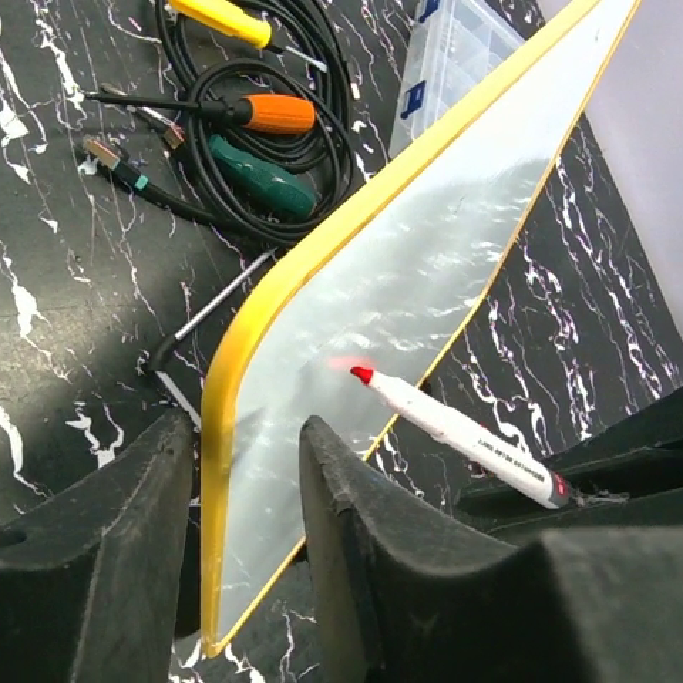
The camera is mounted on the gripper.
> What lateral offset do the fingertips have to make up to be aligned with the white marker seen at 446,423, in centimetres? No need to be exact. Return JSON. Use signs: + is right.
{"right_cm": 5}
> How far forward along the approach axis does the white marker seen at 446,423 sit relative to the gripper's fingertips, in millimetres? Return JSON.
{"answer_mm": 7}
